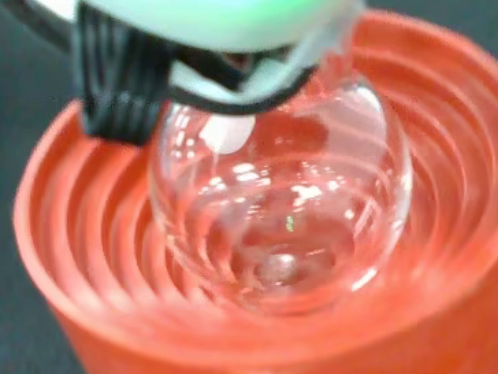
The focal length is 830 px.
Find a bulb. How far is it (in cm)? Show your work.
Location: (281, 206)
Edges: (164, 233), (409, 156)
Span in pixels = √((409 − 164)² + (233 − 156)²) = 257 px
Physical span ≈ 4.7 cm
Distance = focal length × physical span ÷ span in pixels = 830 × 4.7 ÷ 257 = 15.2 cm
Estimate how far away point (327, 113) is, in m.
0.15
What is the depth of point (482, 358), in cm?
14.6
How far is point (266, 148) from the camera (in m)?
0.15
